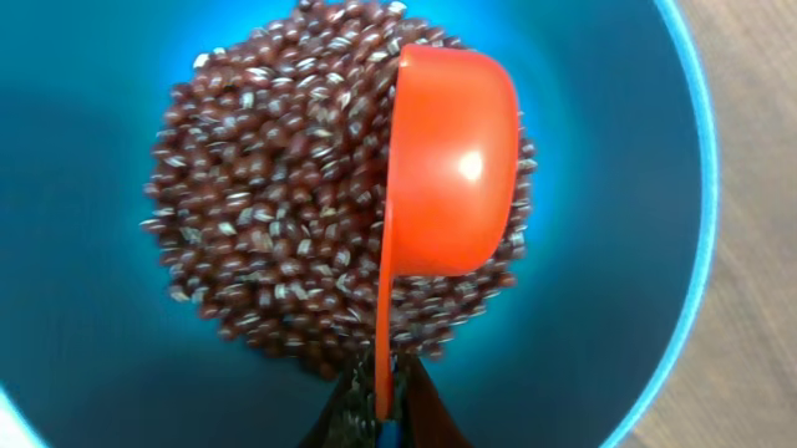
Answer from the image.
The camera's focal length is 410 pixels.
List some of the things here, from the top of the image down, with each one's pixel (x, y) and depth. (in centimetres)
1. brown bean: [527, 147], 14.4 cm
2. brown bean: [275, 193], 12.4 cm
3. brown bean: [301, 194], 12.4 cm
4. brown bean: [234, 203], 12.3 cm
5. brown bean: [308, 213], 12.6 cm
6. brown bean: [156, 225], 12.3 cm
7. brown bean: [283, 249], 12.6 cm
8. brown bean: [232, 263], 12.5 cm
9. brown bean: [289, 268], 12.7 cm
10. brown bean: [269, 276], 12.7 cm
11. brown bean: [364, 293], 13.2 cm
12. brown bean: [208, 310], 12.8 cm
13. brown bean: [249, 320], 13.1 cm
14. brown bean: [227, 332], 13.0 cm
15. brown bean: [293, 341], 13.5 cm
16. blue bowl: [95, 352], 9.7 cm
17. brown bean: [435, 352], 14.5 cm

